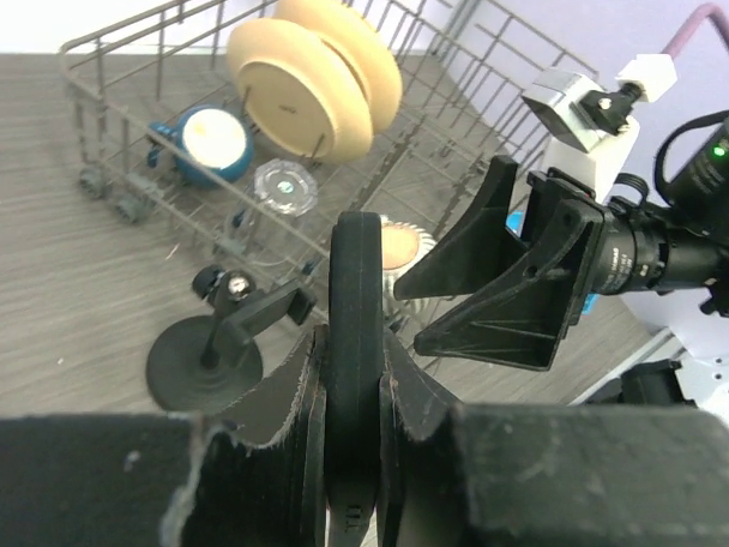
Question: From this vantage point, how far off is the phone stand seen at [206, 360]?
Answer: Maybe 0.446 metres.

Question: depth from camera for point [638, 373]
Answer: 0.552 metres, roughly.

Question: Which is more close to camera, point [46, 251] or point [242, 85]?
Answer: point [46, 251]

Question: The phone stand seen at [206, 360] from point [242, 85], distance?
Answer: They're about 0.318 metres apart.

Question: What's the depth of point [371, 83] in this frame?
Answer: Close to 0.558 metres.

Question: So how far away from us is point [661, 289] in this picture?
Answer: Estimated at 0.303 metres.

